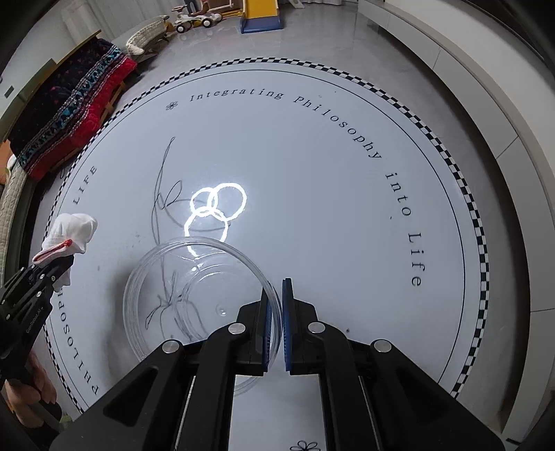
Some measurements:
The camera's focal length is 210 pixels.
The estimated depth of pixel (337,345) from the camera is 2.6 inches.
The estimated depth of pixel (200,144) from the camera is 10.6 inches.
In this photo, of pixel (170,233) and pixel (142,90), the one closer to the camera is pixel (170,233).
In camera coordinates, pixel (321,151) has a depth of 9.8 inches.
